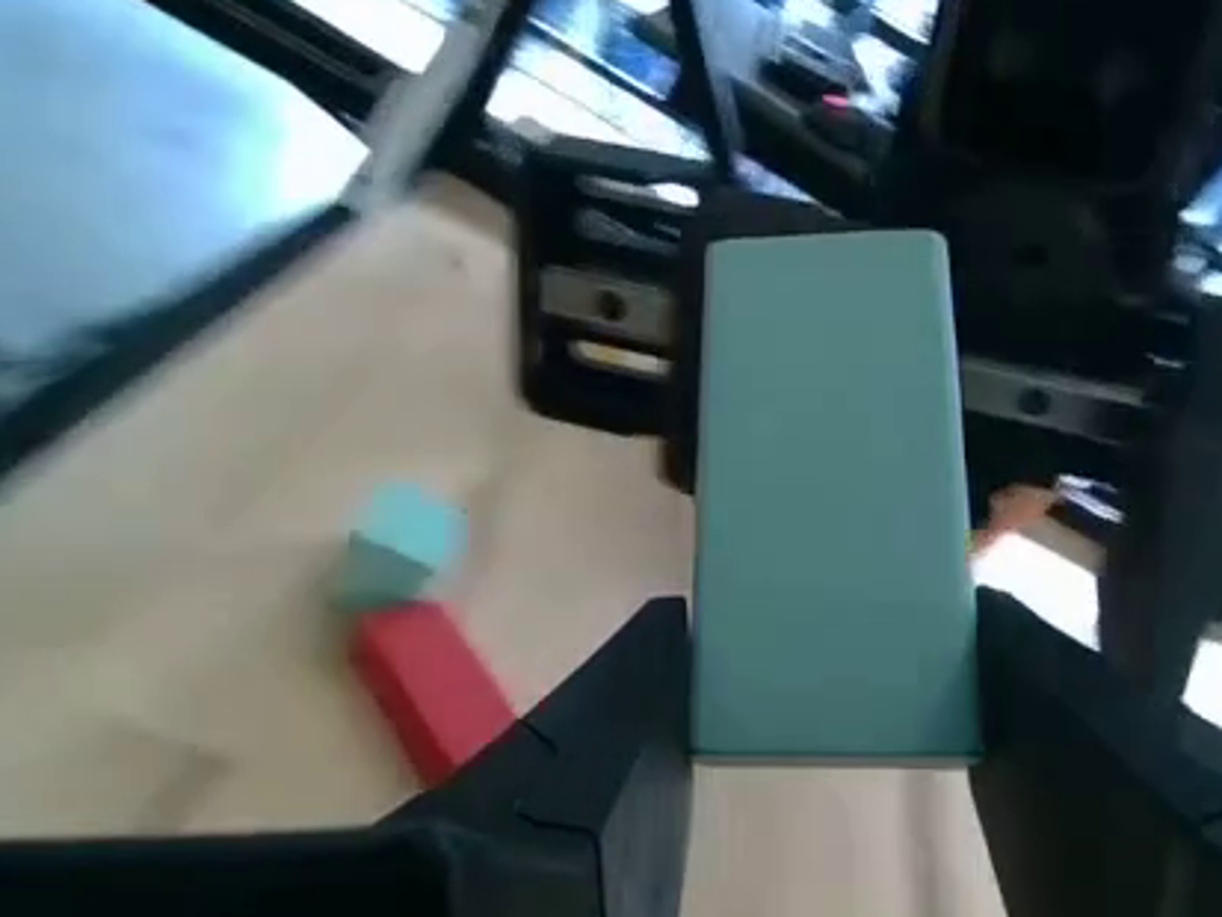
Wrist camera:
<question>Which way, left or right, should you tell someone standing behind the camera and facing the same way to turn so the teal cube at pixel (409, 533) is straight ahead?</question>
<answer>left</answer>
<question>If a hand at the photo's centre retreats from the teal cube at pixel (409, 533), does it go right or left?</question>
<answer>right</answer>
